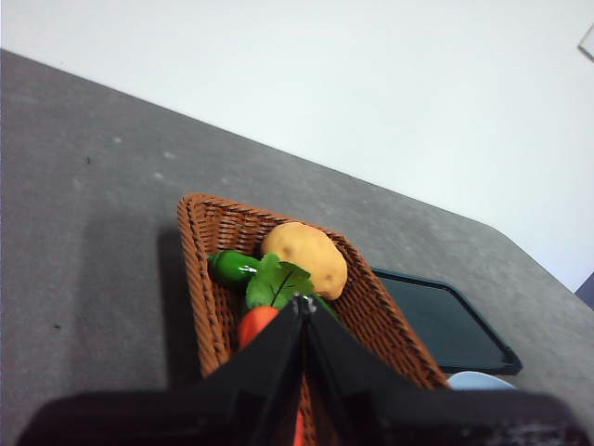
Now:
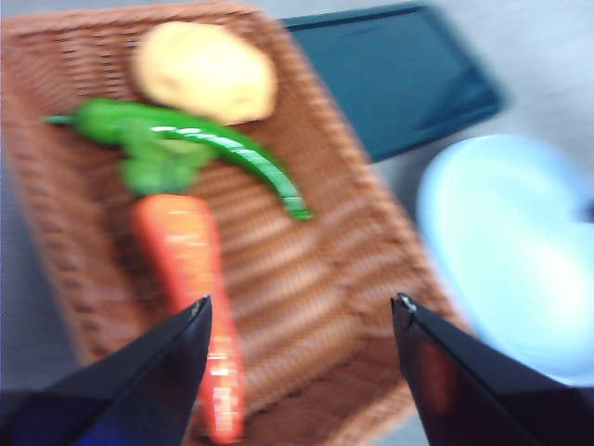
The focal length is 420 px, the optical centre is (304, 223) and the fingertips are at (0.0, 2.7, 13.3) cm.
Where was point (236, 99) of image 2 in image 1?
[325, 275]
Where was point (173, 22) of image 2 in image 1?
[294, 222]
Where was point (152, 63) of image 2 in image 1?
[277, 237]
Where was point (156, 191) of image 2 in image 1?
[262, 306]
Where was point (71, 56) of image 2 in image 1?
[225, 226]
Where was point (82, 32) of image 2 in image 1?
[239, 214]
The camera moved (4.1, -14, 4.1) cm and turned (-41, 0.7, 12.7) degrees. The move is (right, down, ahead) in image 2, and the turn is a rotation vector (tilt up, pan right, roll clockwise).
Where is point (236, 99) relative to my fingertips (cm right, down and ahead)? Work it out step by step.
In image 1: (325, 275)
Lens distortion: small
Without the rotation = (325, 275) rotated by (41, -0.7, -12.7) degrees = (297, -64)
Shift in y = -64 - 99 = -163 px
Pixels from centre = -64 - 223 = -287 px
Depth = (focal length * move down - pixels from centre * move ahead) / shift = (420 * (-14) - (-287) * 4.1) / (-163) = (-5880 - (-1176.7)) / (-163) = -4703.3 / (-163) = 28.9 cm
Right of the camera = (x - centre x) * depth / focal length = (236 - 304) * 28.9 / 420 = -4.7 cm
Down from the camera = (y - centre y) * depth / focal length = (99 - 223) * 28.9 / 420 = -8.5 cm
From the fingertips = (right, down, depth) - fingertips = (-4.7, -8.5, 28.9) - (0.0, 2.7, 13.3) = (-4.7, -11.2, 15.6) cm
Would the fingertips close on that exact spot? no
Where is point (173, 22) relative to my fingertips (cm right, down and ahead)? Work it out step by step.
In image 1: (294, 222)
Lens distortion: small
Without the rotation = (294, 222) rotated by (41, -0.7, -12.7) degrees = (243, -136)
Shift in y = -136 - 22 = -158 px
Pixels from centre = -136 - 223 = -359 px
Depth = (focal length * move down - pixels from centre * move ahead) / shift = (420 * (-14) - (-359) * 4.1) / (-158) = (-5880 - (-1471.9)) / (-158) = -4408.1 / (-158) = 27.9 cm
Right of the camera: about -8.6 cm
Down from the camera: about -13.2 cm
From the fingertips = (right, down, depth) - fingertips = (-8.6, -13.2, 27.9) - (0.0, 2.7, 13.3) = (-8.6, -15.9, 14.6) cm
Would the fingertips close on that exact spot? no
